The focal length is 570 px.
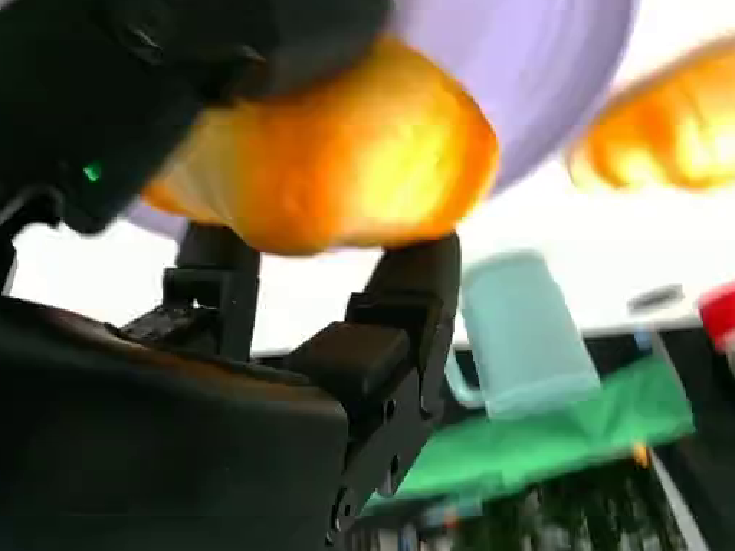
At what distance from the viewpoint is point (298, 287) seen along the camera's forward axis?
37.4 centimetres

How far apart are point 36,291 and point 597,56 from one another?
11.38 inches

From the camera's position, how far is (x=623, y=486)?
14.460ft

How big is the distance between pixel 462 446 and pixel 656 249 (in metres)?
0.49

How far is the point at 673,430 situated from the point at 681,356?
0.27 metres

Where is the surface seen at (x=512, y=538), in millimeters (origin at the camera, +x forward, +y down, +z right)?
(4383, 2042, 1122)

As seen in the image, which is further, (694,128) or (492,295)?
(492,295)

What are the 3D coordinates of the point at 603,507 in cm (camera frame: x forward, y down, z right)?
(437.7, 179.4, 182.0)

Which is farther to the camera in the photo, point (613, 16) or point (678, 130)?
point (678, 130)

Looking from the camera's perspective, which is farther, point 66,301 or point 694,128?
point 66,301

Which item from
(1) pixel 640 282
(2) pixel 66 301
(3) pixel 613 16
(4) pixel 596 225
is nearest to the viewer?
(3) pixel 613 16

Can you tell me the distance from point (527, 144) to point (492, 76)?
3.6 centimetres

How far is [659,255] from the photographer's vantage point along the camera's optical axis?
0.46 metres

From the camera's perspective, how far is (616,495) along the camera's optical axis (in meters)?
4.39

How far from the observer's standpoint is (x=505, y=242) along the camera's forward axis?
1.245ft

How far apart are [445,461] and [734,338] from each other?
1.375 feet

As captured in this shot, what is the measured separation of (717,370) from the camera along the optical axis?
1.21m

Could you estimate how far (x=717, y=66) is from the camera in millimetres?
235

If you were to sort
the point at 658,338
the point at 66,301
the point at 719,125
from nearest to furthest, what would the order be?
the point at 719,125
the point at 66,301
the point at 658,338

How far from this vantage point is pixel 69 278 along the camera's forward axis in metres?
0.29

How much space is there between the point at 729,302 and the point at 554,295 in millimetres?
306

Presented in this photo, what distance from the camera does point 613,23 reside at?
19.1 cm

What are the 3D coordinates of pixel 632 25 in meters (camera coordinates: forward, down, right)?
(0.187, -0.084, 0.088)
